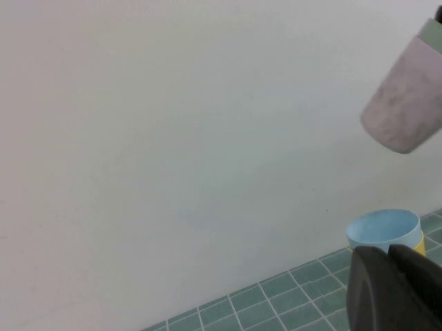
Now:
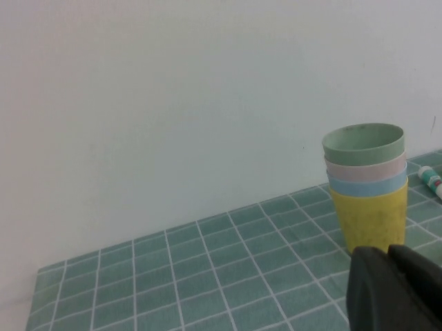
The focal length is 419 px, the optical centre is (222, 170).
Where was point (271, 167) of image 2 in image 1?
[297, 233]
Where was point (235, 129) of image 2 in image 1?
[258, 200]
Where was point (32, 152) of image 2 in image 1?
[65, 243]
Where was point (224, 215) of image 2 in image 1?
[255, 286]
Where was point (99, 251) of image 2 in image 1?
out of view
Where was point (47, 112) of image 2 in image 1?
[78, 204]
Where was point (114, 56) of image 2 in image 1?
[138, 145]
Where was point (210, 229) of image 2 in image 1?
[243, 304]
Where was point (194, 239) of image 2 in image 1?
[227, 316]
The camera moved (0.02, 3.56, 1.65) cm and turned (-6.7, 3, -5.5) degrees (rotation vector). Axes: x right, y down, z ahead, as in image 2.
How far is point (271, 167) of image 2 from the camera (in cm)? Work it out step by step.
Same point in image 1: (297, 233)
Lens distortion: small
With the camera's turn undone = (297, 233) rotated by (6.7, -3, 5.5) degrees = (270, 189)
Disparity in y = 189 - 167 = 22 px
Pixels from centre = 189 - 170 = 19 px
Depth = (focal length * move down - pixels from centre * move ahead) / disparity = (419 * 3.56 - 19 * 1.65) / 22 = (1491.64 - 31.35) / 22 = 1460.29 / 22 = 66.4 cm
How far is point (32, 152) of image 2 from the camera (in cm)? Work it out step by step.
Same point in image 1: (65, 243)
Lens distortion: small
With the camera's turn undone = (65, 243) rotated by (6.7, -3, 5.5) degrees = (37, 178)
Disparity in y = 178 - 152 = 26 px
Pixels from centre = 178 - 170 = 8 px
Depth = (focal length * move down - pixels from centre * move ahead) / disparity = (419 * 3.56 - 8 * 1.65) / 26 = (1491.64 - 13.2) / 26 = 1478.44 / 26 = 56.9 cm
